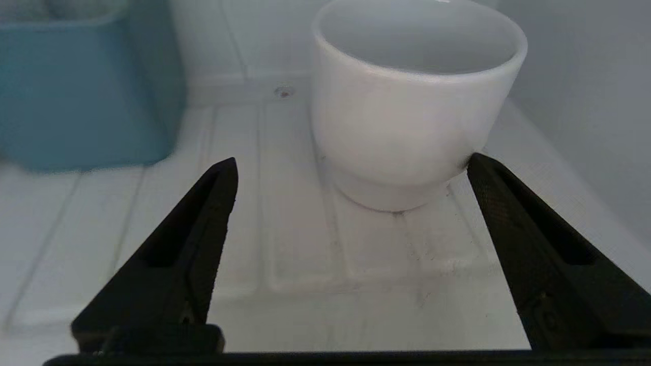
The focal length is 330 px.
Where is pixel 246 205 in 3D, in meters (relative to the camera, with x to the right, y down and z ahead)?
(-0.038, 0.011, 0.158)

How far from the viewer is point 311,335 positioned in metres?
0.120

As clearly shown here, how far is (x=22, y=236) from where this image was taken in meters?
0.148

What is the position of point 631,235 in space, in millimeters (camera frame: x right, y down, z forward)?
(137, 24, 145)

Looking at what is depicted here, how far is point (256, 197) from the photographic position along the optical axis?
0.160m

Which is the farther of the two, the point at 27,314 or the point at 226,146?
the point at 226,146

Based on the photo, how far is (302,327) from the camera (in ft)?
0.401

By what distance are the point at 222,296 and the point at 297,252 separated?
1.36 inches

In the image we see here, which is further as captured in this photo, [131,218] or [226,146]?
[226,146]

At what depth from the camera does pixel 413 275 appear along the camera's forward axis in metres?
0.135

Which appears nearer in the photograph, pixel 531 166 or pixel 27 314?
pixel 27 314

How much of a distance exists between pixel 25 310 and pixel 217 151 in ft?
0.343

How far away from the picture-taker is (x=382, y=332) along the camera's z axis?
121 mm

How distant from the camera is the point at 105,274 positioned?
140 millimetres

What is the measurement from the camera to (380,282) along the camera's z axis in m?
0.133
